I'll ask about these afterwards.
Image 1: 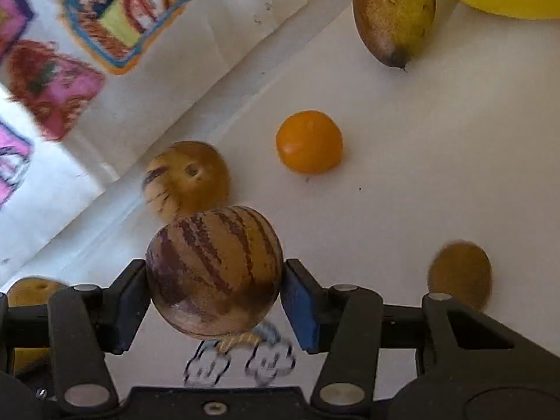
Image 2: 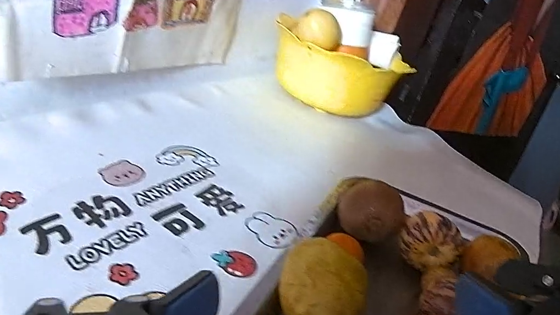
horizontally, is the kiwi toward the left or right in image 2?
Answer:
Right.
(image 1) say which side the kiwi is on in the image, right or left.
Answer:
Right.
